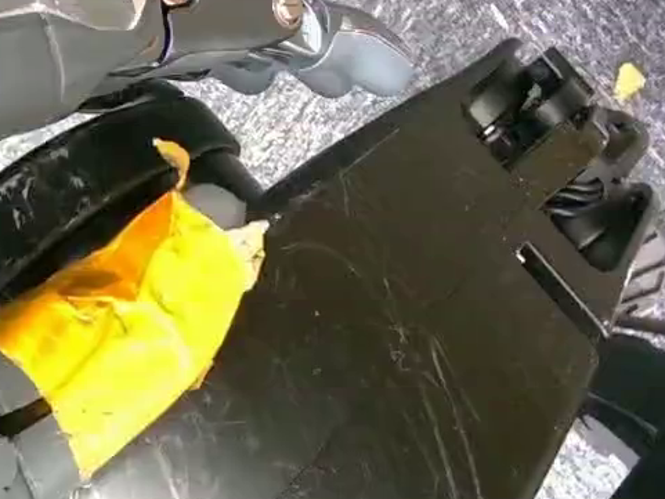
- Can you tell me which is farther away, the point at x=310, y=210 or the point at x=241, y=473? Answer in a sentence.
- The point at x=310, y=210 is the farther one.
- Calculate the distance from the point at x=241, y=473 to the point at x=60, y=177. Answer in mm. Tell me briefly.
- Close to 74 millimeters.
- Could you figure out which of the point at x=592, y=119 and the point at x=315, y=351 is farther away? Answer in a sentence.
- That's the point at x=592, y=119.
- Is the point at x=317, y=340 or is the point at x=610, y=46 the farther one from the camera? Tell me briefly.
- the point at x=610, y=46
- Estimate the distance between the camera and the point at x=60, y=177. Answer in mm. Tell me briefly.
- Around 126 millimeters.
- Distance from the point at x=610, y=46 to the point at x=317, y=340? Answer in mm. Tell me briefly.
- About 518 millimeters, straight-line.
